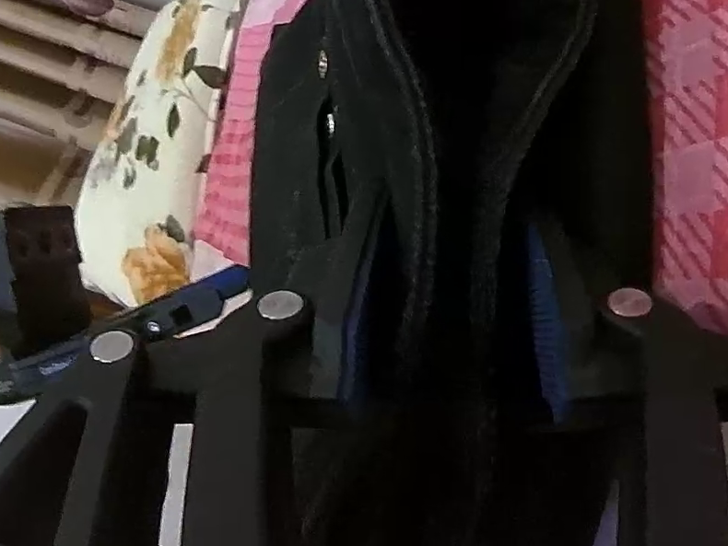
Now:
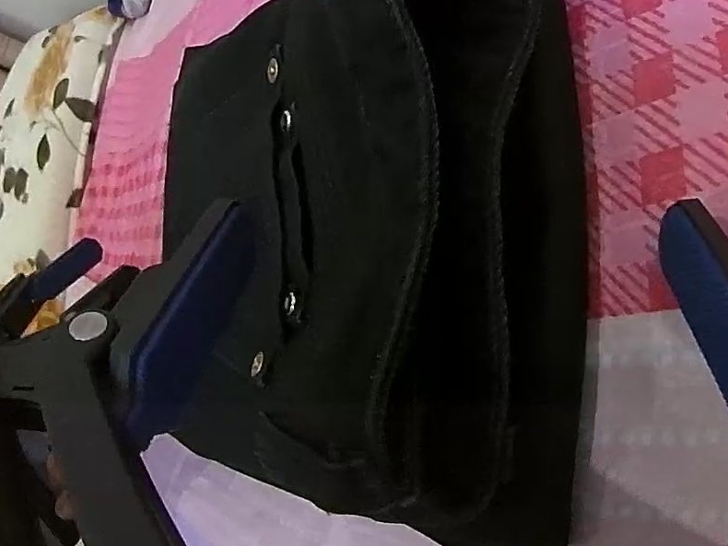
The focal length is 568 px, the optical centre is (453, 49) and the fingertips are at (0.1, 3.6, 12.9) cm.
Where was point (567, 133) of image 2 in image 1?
[629, 172]
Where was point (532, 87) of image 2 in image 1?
[583, 106]
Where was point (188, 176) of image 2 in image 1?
[264, 164]
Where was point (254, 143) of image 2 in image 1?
[307, 142]
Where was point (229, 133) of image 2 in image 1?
[291, 127]
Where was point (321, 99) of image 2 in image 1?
[355, 106]
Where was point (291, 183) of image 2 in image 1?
[333, 197]
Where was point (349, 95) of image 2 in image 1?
[365, 111]
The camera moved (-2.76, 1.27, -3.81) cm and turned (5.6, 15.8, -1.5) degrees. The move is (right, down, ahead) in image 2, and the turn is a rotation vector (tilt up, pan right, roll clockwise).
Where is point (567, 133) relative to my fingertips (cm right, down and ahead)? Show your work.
Same point in image 1: (629, 172)
Lens distortion: small
Corrected for the turn = (629, 172) rotated by (-5.6, -15.8, 1.5) degrees = (465, 227)
Parallax in x = 465 - 567 = -102 px
Pixels from centre = 465 - 453 = 12 px
Depth = (focal length * move right - pixels from centre * move ahead) / parallax = (568 * (-2.76) - 12 * (-3.81)) / (-102) = (-1567.68 - (-45.72)) / (-102) = -1521.96 / (-102) = 14.9 cm
Right of the camera = (x - centre x) * depth / focal length = (567 - 453) * 14.9 / 568 = 3.0 cm
Down from the camera = (y - centre y) * depth / focal length = (133 - 49) * 14.9 / 568 = 2.2 cm
From the fingertips = (right, down, depth) - fingertips = (3.0, 2.2, 14.9) - (0.1, 3.6, 12.9) = (2.9, -1.4, 2.0) cm
Would the fingertips close on that exact spot? no
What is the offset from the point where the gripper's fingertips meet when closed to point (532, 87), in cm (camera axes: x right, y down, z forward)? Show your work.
Same point in image 1: (583, 106)
Lens distortion: small
Corrected for the turn = (583, 106) rotated by (-5.6, -15.8, 1.5) degrees = (423, 162)
Parallax in x = 423 - 532 = -109 px
Pixels from centre = 423 - 453 = -30 px
Depth = (focal length * move right - pixels from centre * move ahead) / parallax = (568 * (-2.76) - (-30) * (-3.81)) / (-109) = (-1567.68 - 114.3) / (-109) = -1681.98 / (-109) = 15.4 cm
Right of the camera = (x - centre x) * depth / focal length = (532 - 453) * 15.4 / 568 = 2.1 cm
Down from the camera = (y - centre y) * depth / focal length = (87 - 49) * 15.4 / 568 = 1.0 cm
From the fingertips = (right, down, depth) - fingertips = (2.1, 1.0, 15.4) - (0.1, 3.6, 12.9) = (2.0, -2.6, 2.5) cm
Would the fingertips close on that exact spot? no
